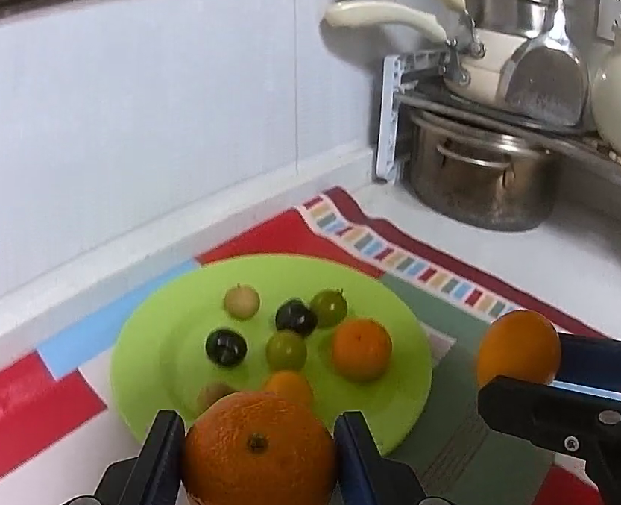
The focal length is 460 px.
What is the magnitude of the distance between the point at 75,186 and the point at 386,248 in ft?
0.944

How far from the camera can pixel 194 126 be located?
14.24 inches

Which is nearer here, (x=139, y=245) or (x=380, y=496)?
(x=380, y=496)

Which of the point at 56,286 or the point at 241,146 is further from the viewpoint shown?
the point at 241,146

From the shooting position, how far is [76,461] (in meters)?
0.234

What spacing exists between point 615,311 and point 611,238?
0.170 metres

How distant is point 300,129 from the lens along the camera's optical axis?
0.464 meters

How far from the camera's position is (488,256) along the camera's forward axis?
0.449 m

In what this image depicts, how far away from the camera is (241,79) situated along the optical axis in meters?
0.380

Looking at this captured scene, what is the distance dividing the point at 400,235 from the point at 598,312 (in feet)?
0.713

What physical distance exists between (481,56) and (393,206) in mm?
202

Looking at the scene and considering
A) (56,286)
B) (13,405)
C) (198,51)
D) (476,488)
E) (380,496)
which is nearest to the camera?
(380,496)

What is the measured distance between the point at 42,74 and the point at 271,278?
0.779ft

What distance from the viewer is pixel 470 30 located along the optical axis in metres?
0.436

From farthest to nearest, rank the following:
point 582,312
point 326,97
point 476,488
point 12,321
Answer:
1. point 326,97
2. point 582,312
3. point 12,321
4. point 476,488

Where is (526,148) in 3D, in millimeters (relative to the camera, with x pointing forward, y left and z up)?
(427, -222, 110)

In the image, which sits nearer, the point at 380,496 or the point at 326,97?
the point at 380,496

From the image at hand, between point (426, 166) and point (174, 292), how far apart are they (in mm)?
314

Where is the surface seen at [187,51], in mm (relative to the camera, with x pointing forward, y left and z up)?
(328, 92, 160)

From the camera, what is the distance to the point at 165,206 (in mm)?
370

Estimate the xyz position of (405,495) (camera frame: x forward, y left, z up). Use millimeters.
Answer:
(83, -21, -49)

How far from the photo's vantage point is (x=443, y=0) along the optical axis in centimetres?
40.8

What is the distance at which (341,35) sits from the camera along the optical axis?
0.456m
